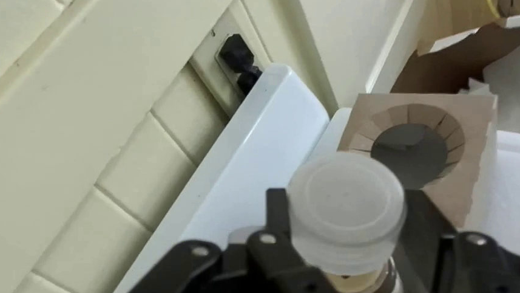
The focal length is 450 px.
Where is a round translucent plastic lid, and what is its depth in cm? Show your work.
Position in the image: (346, 191)
Endpoints: (341, 152), (354, 274)
Size in pixels = √((354 − 341)² + (274 − 152)²) = 123 px
Real size ≈ 4.7 cm
Depth = focal length × real size / size in pixels = 450 × 4.7 / 123 = 17.2 cm
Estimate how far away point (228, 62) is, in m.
0.457
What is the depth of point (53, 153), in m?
0.320
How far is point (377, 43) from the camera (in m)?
1.127
